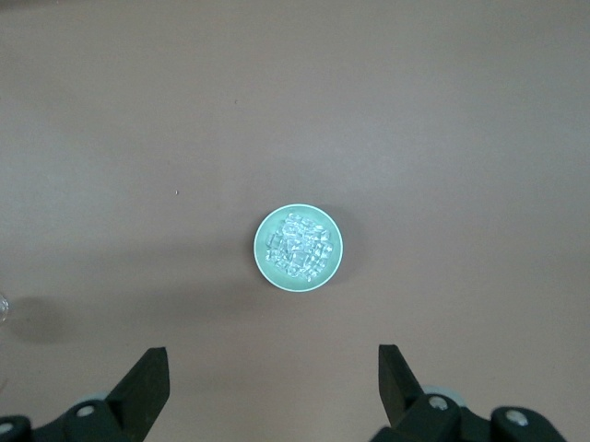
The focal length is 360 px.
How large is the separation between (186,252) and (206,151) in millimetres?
171

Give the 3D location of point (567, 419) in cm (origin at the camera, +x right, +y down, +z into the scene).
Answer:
(46.6, 34.0, 61.2)

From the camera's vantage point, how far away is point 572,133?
0.58m

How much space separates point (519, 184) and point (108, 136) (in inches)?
26.72

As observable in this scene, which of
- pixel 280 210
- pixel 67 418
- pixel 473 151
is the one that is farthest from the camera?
pixel 473 151

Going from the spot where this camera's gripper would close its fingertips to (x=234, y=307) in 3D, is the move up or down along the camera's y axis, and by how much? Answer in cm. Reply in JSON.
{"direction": "down", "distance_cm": 8.2}

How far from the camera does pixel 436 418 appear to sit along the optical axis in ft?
0.32

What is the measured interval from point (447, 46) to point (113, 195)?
1.948 ft

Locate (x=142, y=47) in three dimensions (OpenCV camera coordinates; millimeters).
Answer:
(-248, -282, 568)

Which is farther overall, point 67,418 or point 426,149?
point 426,149

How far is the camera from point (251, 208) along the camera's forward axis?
0.59 m

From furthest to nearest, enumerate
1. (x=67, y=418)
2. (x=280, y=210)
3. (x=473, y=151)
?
(x=473, y=151) > (x=280, y=210) > (x=67, y=418)

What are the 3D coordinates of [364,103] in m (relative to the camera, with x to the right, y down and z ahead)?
(0.109, -0.192, 0.574)

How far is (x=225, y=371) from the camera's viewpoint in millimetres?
607

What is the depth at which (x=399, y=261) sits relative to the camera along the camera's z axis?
0.59 m

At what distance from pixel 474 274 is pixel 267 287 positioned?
1.135ft

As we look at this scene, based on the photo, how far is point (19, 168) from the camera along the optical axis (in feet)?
1.91

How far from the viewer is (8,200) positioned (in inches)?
23.11

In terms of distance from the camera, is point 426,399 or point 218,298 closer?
point 426,399

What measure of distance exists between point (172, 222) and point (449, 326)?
1.625 ft

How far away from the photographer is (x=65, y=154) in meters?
0.58

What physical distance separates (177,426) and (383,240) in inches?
18.83

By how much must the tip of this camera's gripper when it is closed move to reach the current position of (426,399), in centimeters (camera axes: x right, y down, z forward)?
(5.0, -0.6, -5.7)

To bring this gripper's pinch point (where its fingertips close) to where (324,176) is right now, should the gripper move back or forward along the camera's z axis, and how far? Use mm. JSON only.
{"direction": "forward", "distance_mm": 419}

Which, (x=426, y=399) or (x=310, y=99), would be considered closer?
(x=426, y=399)

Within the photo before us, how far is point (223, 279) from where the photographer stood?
595 mm

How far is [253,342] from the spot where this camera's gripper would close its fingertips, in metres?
0.47
